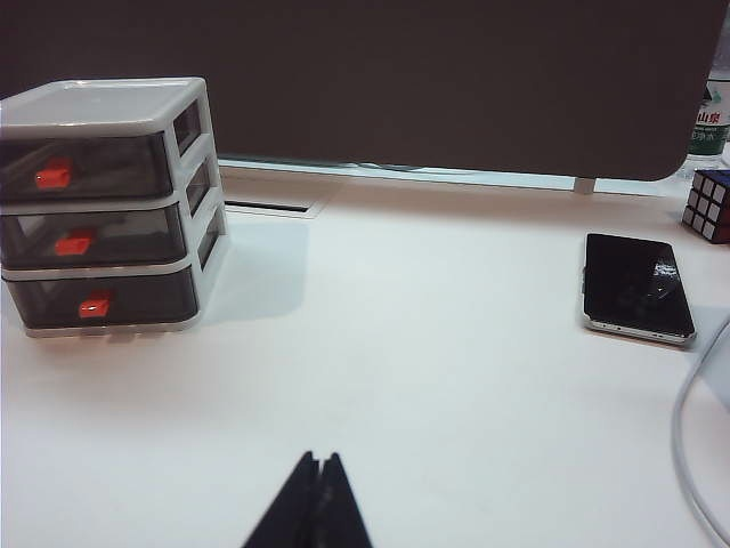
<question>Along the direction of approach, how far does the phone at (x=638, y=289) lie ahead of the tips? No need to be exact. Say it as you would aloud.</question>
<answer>twenty-nine centimetres</answer>
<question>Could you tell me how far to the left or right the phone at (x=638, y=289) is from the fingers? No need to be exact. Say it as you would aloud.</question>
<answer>right twenty-two centimetres</answer>
